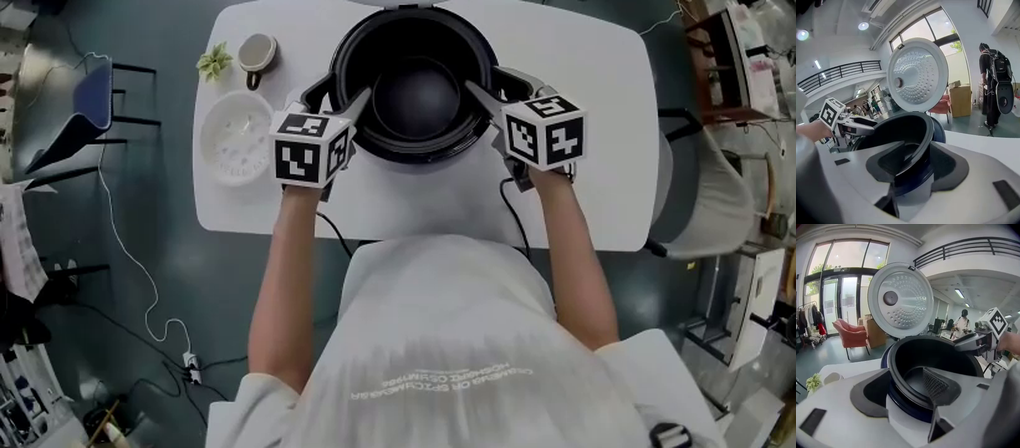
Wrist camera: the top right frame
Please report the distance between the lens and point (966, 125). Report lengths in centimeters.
approx. 112.1 centimeters
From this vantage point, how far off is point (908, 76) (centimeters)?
approx. 23.0 centimeters
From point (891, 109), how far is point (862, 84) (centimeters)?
approx. 267.0 centimeters
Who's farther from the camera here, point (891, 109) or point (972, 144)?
point (891, 109)
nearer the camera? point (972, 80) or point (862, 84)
point (972, 80)
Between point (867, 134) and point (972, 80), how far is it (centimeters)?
approx. 284.1 centimeters
